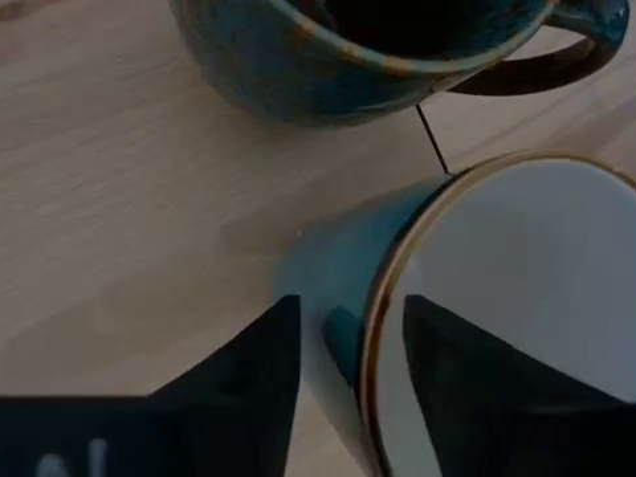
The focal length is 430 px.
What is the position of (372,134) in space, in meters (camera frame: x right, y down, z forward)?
(0.026, -0.050, 0.206)

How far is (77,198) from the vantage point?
0.552ft

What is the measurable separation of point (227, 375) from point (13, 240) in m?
0.142

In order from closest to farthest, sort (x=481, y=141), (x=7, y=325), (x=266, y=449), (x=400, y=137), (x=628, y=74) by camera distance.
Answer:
(x=266, y=449) < (x=7, y=325) < (x=400, y=137) < (x=481, y=141) < (x=628, y=74)

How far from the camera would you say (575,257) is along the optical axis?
0.136 m

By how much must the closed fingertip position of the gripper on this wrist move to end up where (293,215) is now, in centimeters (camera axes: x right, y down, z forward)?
(-2.1, -3.1, 8.6)

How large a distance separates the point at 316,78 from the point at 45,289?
137 mm

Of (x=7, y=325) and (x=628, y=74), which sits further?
(x=628, y=74)

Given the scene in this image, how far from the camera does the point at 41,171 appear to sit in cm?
16.4

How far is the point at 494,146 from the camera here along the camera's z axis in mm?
285

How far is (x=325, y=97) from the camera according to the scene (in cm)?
10.6

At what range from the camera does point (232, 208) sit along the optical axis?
187 mm

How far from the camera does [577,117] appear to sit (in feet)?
1.010

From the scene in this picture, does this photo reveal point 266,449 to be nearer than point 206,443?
No

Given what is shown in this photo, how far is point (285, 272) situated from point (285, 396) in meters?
0.107

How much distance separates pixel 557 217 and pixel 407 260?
63 mm

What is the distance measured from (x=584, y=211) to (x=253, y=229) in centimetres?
12.5

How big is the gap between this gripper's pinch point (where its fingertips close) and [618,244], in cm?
8.8

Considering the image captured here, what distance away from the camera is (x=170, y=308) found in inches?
7.06

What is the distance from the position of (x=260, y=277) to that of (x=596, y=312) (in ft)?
0.423

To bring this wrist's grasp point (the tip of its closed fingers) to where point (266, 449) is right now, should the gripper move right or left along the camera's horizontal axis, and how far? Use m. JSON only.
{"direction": "left", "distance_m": 0.018}

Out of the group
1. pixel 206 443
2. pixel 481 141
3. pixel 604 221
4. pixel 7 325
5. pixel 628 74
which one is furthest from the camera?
pixel 628 74

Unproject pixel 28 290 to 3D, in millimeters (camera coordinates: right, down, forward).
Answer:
(-111, 20, 163)

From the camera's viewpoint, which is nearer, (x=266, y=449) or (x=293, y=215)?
(x=266, y=449)

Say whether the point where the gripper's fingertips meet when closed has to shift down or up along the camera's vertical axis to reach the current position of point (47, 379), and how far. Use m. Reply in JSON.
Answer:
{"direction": "down", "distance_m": 0.035}

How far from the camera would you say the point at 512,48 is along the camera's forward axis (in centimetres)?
9.5

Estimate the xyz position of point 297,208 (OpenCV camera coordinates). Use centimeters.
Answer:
(-0.9, -1.4, 19.6)
